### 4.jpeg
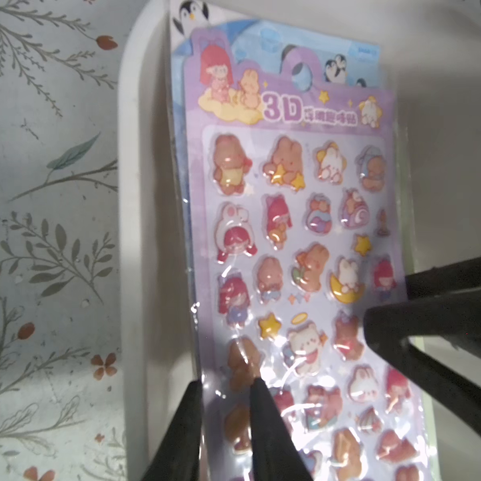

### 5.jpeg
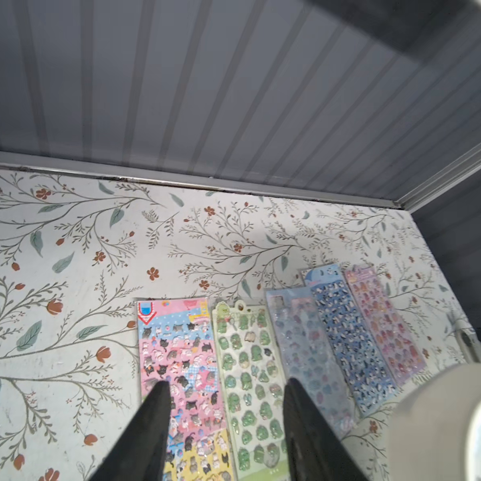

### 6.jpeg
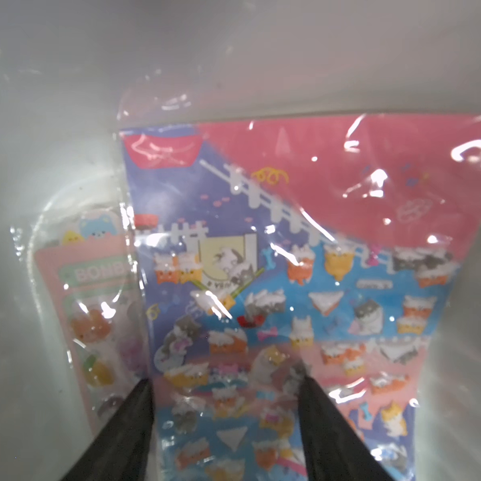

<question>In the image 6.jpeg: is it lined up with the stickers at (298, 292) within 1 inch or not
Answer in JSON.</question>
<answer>{"answer": false}</answer>
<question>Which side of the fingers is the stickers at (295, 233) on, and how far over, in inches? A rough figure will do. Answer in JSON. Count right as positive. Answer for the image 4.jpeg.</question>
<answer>{"right_in": 1}</answer>
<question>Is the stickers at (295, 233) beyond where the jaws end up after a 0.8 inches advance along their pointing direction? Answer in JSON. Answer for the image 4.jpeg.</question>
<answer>{"answer": true}</answer>
